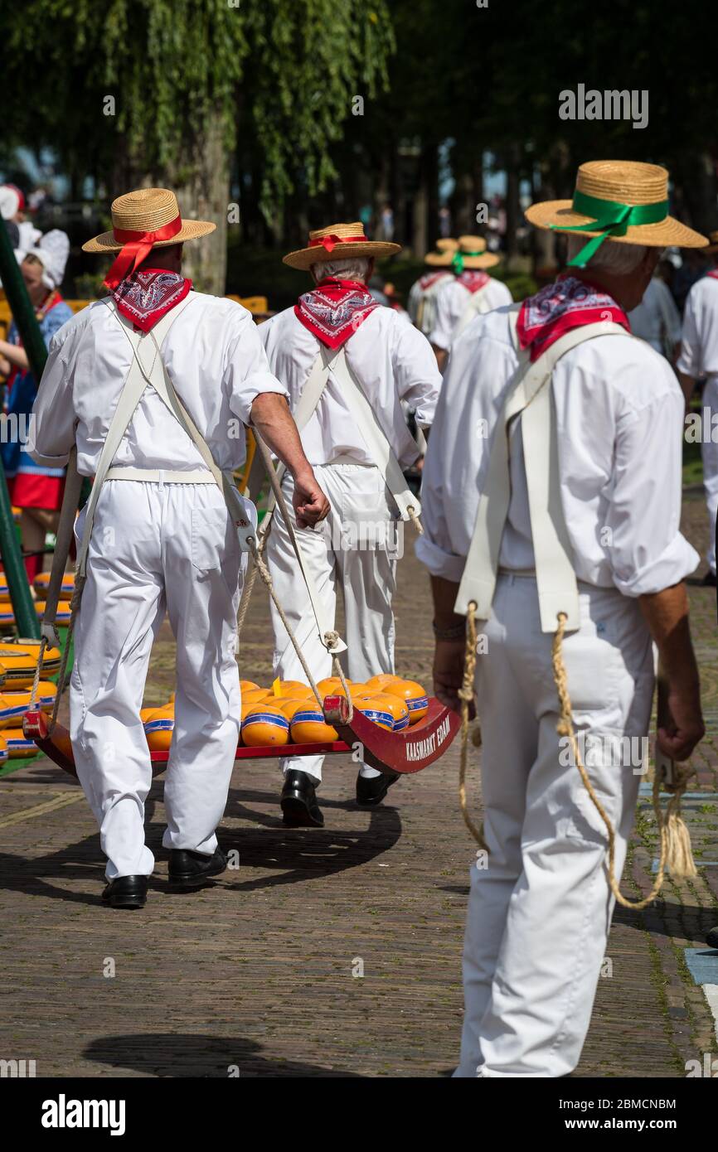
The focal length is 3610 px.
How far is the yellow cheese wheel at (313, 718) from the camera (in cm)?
1263.3
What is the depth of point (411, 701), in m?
14.13
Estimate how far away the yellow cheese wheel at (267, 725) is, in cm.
1275.0
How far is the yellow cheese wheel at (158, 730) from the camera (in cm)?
1271.9
